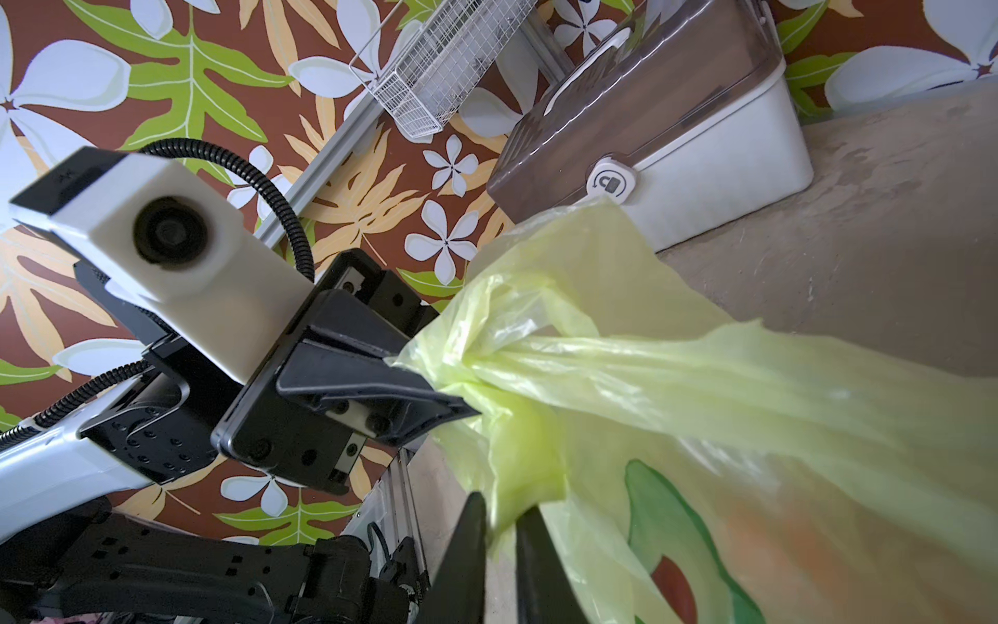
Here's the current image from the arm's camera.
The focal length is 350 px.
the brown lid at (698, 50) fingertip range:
0.377 metres
